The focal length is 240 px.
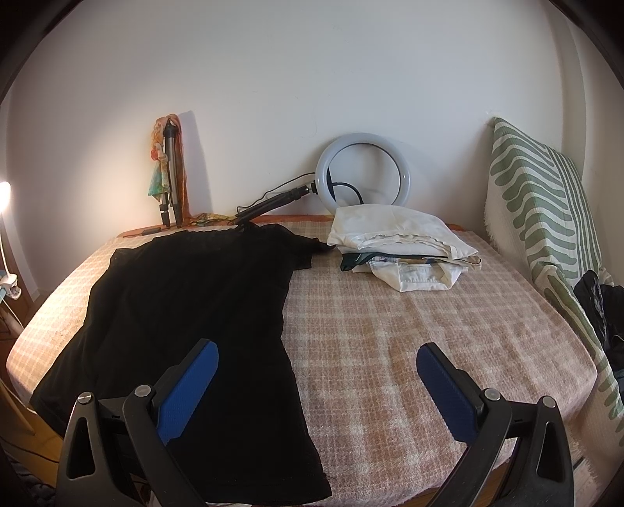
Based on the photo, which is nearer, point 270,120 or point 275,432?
point 275,432

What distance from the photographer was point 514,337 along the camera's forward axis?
0.833 ft

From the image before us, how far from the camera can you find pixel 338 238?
0.391 m

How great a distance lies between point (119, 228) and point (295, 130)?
708 millimetres

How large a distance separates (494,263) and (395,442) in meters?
0.477

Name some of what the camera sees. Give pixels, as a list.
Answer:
- green striped cushion (546, 218)
- ring light (363, 172)

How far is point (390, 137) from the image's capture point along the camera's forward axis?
57.4 centimetres

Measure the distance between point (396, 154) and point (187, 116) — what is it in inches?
22.93

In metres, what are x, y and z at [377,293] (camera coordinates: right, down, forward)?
(0.094, 0.047, 0.354)

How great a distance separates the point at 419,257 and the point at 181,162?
63.2 centimetres

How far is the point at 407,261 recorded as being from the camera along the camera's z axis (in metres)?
0.388

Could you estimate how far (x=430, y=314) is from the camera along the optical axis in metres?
0.312

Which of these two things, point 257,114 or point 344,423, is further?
point 257,114

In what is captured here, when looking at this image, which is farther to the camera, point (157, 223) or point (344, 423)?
point (157, 223)

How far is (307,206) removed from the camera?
2.201 feet

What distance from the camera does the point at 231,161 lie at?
0.598 metres

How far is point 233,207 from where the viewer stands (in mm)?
670

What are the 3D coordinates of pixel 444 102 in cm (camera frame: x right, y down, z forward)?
(37.6, -46.6, 50.5)
